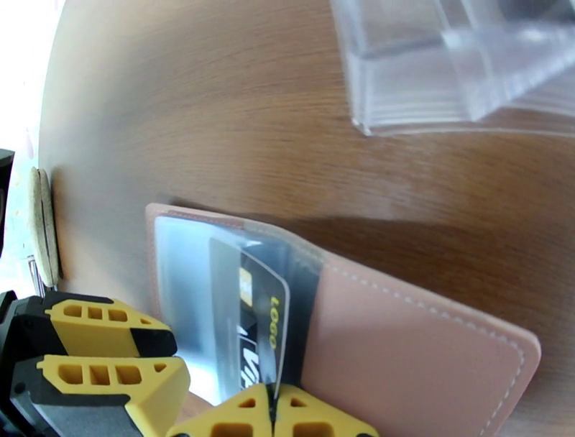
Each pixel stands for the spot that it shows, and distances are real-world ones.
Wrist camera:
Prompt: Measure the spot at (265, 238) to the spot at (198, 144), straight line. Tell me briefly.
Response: About 5.3 cm apart.

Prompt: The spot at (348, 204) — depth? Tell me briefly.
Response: Maybe 8.5 cm.

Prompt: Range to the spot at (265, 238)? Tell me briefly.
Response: About 9.5 cm from the camera.

